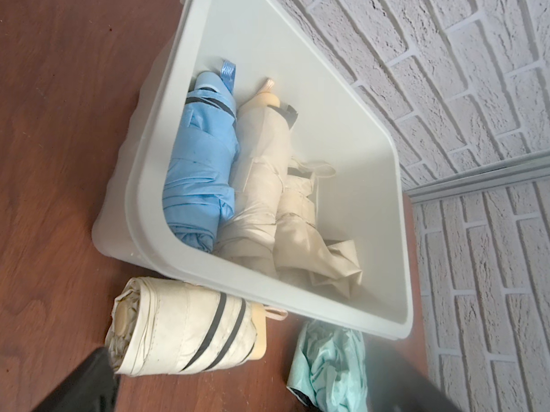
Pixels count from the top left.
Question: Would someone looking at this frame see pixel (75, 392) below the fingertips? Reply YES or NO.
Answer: YES

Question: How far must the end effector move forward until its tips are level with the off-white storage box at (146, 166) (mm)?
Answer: Approx. 59 millimetres

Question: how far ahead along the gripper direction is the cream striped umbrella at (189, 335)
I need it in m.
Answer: Approx. 0.097 metres

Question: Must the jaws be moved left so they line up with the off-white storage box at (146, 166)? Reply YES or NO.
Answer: YES

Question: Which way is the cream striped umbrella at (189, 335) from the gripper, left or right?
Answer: Left

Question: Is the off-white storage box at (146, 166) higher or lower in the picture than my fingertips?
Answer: Higher

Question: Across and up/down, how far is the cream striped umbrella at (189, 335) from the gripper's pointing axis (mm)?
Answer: Left by 43 millimetres; down by 117 millimetres

